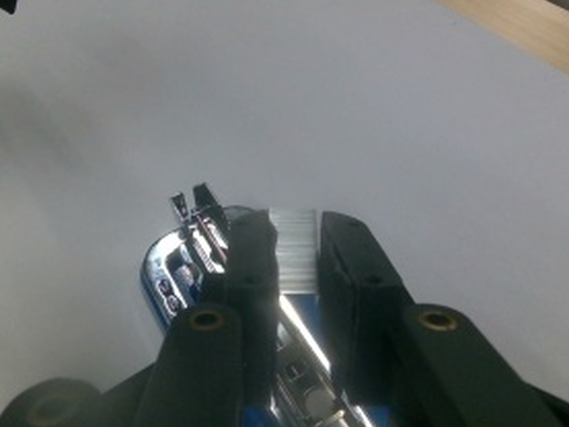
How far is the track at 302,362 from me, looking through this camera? 4.8 inches
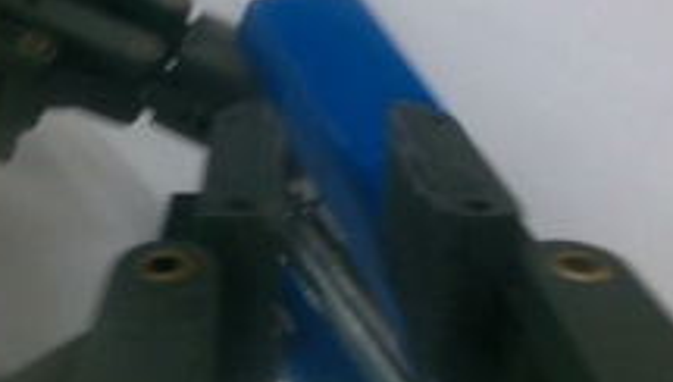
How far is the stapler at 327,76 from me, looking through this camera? 4.8 inches
